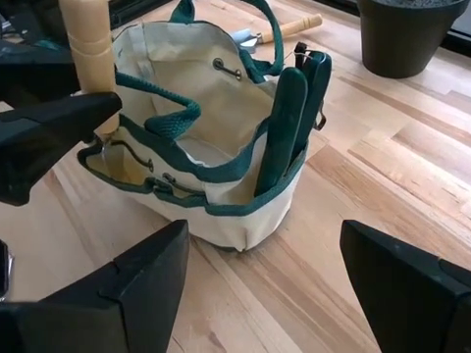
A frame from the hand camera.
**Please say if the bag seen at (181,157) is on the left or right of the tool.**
Left

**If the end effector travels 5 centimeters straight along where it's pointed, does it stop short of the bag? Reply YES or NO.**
YES

